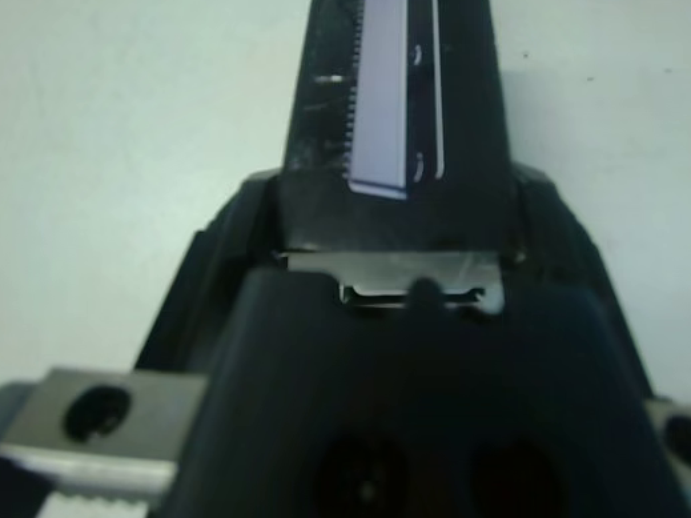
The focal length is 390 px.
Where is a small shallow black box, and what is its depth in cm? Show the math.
Location: (397, 164)
Endpoints: (296, 94), (501, 94)
Span in pixels = 501 - 296 = 205 px
Actual span ≈ 5.3 cm
Distance = focal length × actual span / span in pixels = 390 × 5.3 / 205 = 10.1 cm
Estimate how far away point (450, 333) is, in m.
0.052
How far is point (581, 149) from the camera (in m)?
0.177
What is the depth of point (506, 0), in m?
0.202
